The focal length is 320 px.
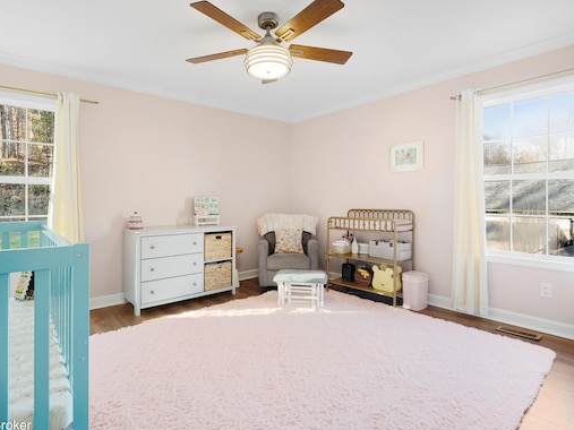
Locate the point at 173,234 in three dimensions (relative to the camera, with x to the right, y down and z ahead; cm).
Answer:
(-122, 21, 337)

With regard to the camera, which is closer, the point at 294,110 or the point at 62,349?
the point at 62,349

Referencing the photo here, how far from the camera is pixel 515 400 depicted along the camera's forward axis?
6.40 ft

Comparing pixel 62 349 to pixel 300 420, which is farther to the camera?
pixel 300 420

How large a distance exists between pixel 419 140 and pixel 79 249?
11.6ft

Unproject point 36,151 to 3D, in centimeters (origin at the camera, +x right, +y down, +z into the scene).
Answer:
(-248, -63, 302)

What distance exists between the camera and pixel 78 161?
9.99 ft

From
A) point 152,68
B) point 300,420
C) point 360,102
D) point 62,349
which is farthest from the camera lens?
point 360,102

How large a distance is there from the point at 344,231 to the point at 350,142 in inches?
47.2

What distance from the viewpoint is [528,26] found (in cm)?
249

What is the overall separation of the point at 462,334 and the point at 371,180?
1974 millimetres

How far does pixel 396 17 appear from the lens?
2.29m

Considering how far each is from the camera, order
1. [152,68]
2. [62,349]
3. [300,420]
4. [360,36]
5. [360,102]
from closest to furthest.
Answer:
[62,349]
[300,420]
[360,36]
[152,68]
[360,102]

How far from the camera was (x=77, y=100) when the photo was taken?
9.95 feet

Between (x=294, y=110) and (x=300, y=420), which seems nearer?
(x=300, y=420)

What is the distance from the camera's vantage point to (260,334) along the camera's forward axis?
2.71 meters

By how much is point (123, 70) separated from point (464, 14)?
9.77 feet

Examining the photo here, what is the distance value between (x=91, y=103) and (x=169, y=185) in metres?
1.18

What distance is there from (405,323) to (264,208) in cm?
255

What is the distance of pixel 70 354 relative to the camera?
3.45 ft

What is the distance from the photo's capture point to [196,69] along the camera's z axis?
3113 millimetres

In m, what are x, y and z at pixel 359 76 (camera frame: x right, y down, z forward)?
(0.75, -1.46, 3.40)

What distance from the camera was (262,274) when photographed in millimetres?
4067
